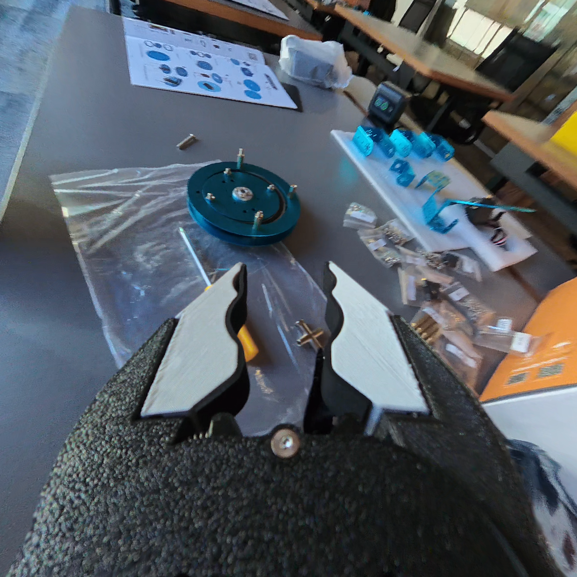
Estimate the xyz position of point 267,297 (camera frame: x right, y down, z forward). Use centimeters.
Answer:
(-2.0, 0.8, 22.4)

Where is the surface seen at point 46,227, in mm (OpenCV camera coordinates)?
(-205, -52, 205)

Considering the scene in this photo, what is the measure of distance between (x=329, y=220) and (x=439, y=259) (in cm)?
15.8

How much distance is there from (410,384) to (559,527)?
21.2 cm

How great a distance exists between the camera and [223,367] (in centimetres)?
7.3

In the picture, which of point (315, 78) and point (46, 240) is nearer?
point (46, 240)

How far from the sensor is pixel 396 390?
0.217 ft

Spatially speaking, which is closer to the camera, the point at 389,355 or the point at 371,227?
the point at 389,355

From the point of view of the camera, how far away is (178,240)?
233 millimetres

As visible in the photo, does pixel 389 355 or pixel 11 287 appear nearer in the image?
pixel 389 355

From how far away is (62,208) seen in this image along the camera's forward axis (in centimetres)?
21.9

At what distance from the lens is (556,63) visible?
2.839 metres

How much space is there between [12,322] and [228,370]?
7.38 inches

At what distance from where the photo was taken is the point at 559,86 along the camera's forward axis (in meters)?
2.834

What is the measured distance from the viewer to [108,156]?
27.2 centimetres

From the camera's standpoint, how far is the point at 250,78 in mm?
502

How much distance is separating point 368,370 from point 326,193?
1.056ft

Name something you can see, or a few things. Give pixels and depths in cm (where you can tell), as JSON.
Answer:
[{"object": "clear plastic bag", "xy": [131, 250]}, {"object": "instruction sheet", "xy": [202, 62], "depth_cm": 48.3}, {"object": "small metal cross wrench", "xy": [309, 337], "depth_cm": 20.6}, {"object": "white foam sheet", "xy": [450, 215], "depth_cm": 37.2}, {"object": "loose standoff", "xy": [185, 141], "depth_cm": 32.2}]
